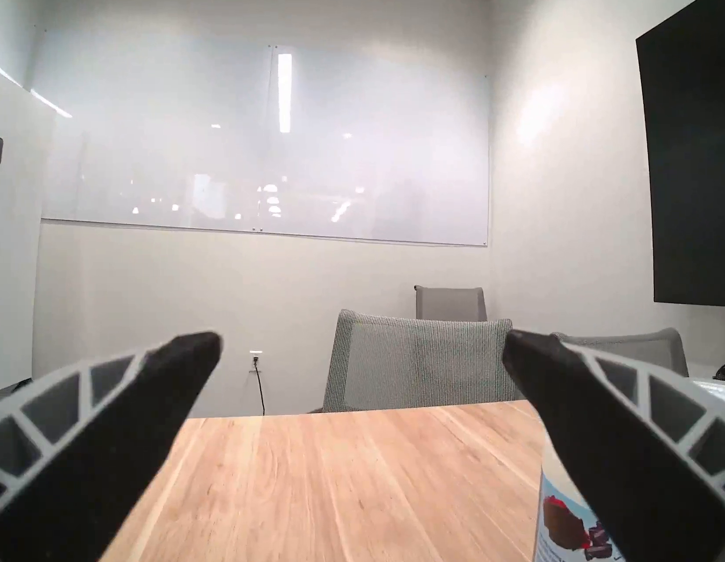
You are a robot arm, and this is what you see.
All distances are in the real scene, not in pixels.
From pixel (538, 403) to pixel (692, 7) it is 165.1 centimetres.
From pixel (418, 434) to pixel (213, 124) it is 233.7 centimetres.
From pixel (368, 392) to pixel (163, 125) it is 218.5 centimetres.
From the viewpoint of this photo, pixel (48, 397) is 7.0 centimetres away.
Of pixel (418, 434) and pixel (538, 403), the one nearer the lens is pixel (538, 403).
Of pixel (692, 7) and pixel (213, 124), the one farther from the camera is pixel (213, 124).
From the viewpoint of this photo, pixel (368, 392) is 108.5 centimetres away.
In this image, the depth of pixel (163, 125) is roughly 243.5 centimetres.
